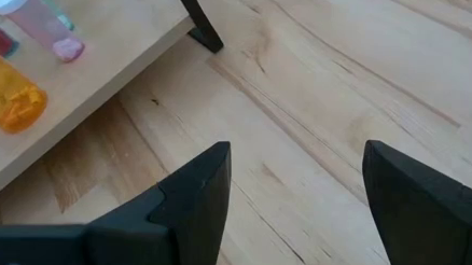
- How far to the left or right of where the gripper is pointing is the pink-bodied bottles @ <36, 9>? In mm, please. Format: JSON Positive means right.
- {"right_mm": -172}
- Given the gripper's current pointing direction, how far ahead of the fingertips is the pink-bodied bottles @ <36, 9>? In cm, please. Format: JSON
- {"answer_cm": 15.8}
